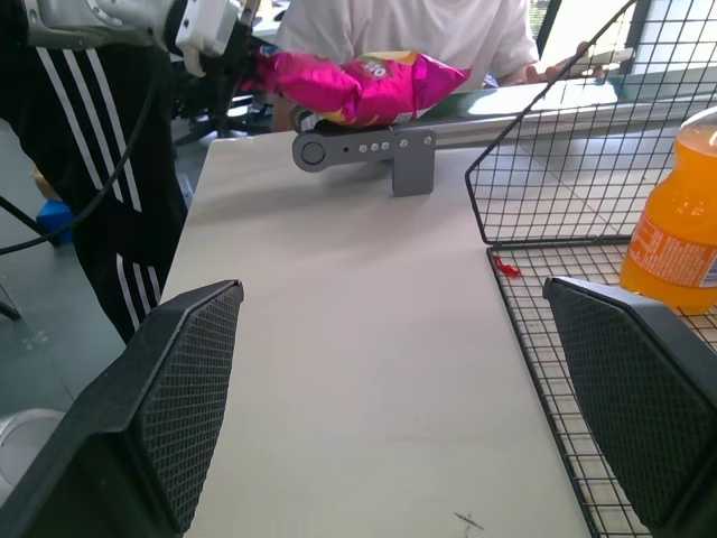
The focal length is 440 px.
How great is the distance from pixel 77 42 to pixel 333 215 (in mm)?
258

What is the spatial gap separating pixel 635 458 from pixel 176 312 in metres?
0.08

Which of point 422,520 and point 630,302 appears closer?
point 630,302

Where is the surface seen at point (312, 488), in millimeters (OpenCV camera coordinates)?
(-20, 112, 222)

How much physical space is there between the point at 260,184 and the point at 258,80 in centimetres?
15.4

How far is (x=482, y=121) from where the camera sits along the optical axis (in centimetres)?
43.2

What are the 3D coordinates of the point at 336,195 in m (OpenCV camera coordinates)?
(-0.017, -0.073, 0.466)

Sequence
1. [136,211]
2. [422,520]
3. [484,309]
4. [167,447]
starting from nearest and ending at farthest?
[167,447] → [422,520] → [484,309] → [136,211]

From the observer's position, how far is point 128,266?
0.75 metres

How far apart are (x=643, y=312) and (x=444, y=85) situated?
37.2 cm

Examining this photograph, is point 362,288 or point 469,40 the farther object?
point 469,40

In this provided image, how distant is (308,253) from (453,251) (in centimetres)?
12.4

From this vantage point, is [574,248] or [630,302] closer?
[630,302]

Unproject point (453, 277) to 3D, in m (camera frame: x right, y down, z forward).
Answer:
(0.079, 0.009, 0.349)

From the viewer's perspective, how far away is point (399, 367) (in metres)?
0.28

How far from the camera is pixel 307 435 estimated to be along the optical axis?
0.25 metres

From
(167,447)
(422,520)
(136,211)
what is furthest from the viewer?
(136,211)

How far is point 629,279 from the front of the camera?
312mm

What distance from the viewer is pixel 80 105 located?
57.8 cm

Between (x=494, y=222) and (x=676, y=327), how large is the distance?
0.35m

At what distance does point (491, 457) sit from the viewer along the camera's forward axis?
0.755 feet

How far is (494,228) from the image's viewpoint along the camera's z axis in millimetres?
401

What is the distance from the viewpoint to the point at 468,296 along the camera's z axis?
33.1 centimetres
